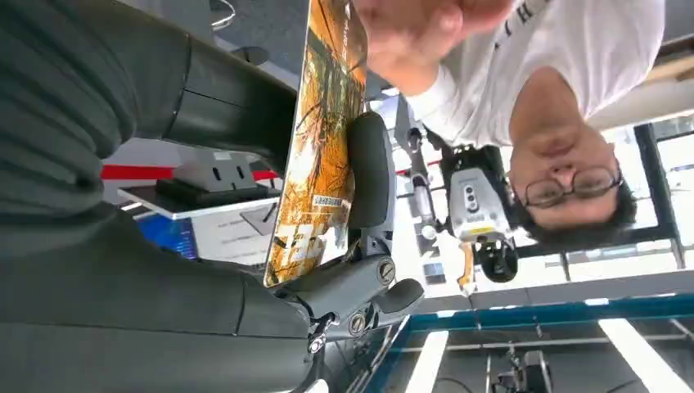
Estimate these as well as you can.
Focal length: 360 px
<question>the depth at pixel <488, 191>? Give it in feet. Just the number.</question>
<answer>5.6</answer>
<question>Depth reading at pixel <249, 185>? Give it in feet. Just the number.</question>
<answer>4.1</answer>
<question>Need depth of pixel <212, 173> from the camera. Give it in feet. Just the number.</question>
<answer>3.8</answer>
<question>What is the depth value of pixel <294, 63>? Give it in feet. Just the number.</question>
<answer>8.6</answer>
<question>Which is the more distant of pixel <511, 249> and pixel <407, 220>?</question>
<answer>pixel <407, 220></answer>
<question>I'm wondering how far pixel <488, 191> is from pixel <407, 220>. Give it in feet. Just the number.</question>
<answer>14.2</answer>
